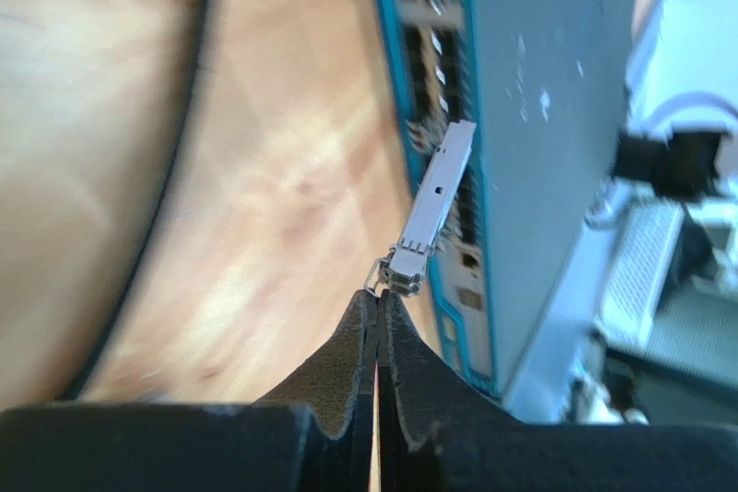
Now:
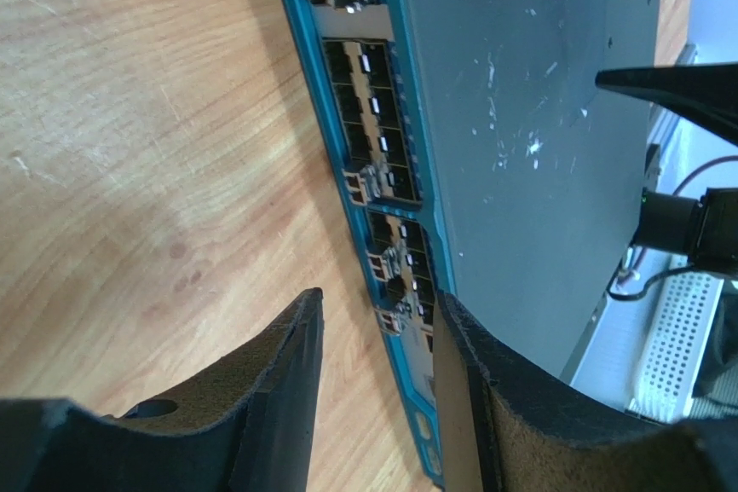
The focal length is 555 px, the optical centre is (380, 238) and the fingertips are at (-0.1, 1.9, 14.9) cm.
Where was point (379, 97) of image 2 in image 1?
[446, 72]
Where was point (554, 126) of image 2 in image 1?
[560, 82]
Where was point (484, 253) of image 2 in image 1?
[509, 189]
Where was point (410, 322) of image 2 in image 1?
[448, 242]
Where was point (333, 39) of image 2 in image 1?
[412, 27]
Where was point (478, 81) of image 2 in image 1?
[512, 50]
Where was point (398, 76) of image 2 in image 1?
[464, 56]
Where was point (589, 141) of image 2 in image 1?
[583, 92]
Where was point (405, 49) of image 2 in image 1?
[471, 37]
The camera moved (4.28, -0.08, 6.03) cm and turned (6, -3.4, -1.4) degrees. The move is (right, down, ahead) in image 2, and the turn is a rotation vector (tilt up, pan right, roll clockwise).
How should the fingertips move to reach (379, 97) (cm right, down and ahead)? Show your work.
Same point in image 1: (446, 72)
Lens distortion: small
With the camera's turn undone = (446, 72) rotated by (-6, 3.4, 1.4) degrees = (481, 134)
Parallax in x = 481 − 379 = 102 px
Pixels from centre = 481 − 380 = 101 px
Depth = (focal length × move right − pixels from centre × move ahead) ÷ parallax = (555 × 4.28 − 101 × 6.03) ÷ 102 = (2375.4 − 609.03) ÷ 102 = 1766.37 ÷ 102 = 17.3 cm
Right of the camera = (x − centre x) × depth ÷ focal length = (379 − 380) × 17.3 ÷ 555 = 0.0 cm
Down from the camera = (y − centre y) × depth ÷ focal length = (97 − 238) × 17.3 ÷ 555 = -4.4 cm
From the fingertips = (right, down, depth) − fingertips = (0.0, -4.4, 17.3) − (-0.1, 1.9, 14.9) = (0.1, -6.3, 2.4) cm
Is that point where the fingertips would close? no
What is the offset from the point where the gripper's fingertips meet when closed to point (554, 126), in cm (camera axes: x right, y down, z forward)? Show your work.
Same point in image 1: (560, 82)
Lens distortion: small
With the camera's turn undone = (560, 82) rotated by (-6, 3.4, 1.4) degrees = (596, 145)
Parallax in x = 596 − 554 = 42 px
Pixels from centre = 596 − 380 = 216 px
Depth = (focal length × move right − pixels from centre × move ahead) ÷ parallax = (555 × 4.28 − 216 × 6.03) ÷ 42 = (2375.4 − 1302.48) ÷ 42 = 1072.92 ÷ 42 = 25.5 cm
Right of the camera = (x − centre x) × depth ÷ focal length = (554 − 380) × 25.5 ÷ 555 = 8.0 cm
Down from the camera = (y − centre y) × depth ÷ focal length = (126 − 238) × 25.5 ÷ 555 = -5.1 cm
From the fingertips = (right, down, depth) − fingertips = (8.0, -5.1, 25.5) − (-0.1, 1.9, 14.9) = (8.1, -7.0, 10.6) cm
Is that point where the fingertips would close? no
